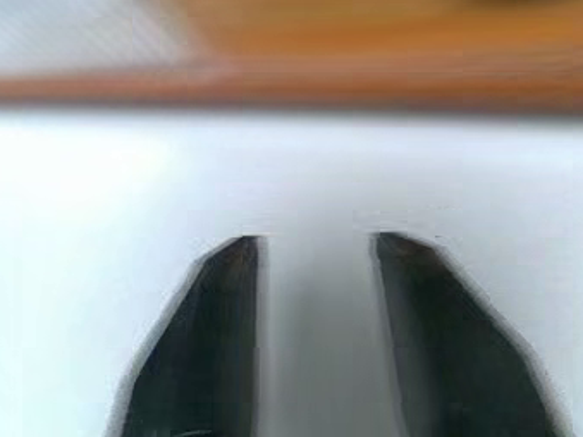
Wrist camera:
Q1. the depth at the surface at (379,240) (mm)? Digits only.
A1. 106

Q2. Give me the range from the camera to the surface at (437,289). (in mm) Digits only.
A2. 88

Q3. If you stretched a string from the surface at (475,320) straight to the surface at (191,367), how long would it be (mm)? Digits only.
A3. 35

